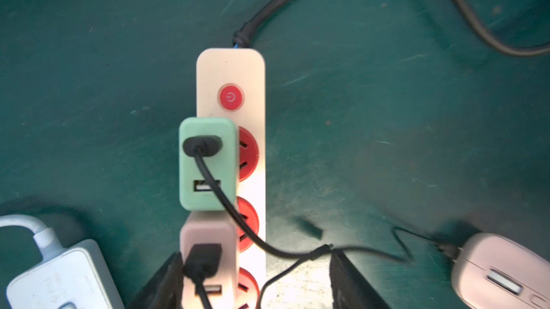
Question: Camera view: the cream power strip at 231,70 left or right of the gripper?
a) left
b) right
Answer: a) left

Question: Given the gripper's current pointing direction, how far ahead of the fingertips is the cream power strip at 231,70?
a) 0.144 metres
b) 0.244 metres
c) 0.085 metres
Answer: c) 0.085 metres

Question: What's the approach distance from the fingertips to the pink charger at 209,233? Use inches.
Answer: 0.2 inches

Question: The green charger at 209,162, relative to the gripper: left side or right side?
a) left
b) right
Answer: a) left

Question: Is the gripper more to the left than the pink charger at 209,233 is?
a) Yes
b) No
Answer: b) No

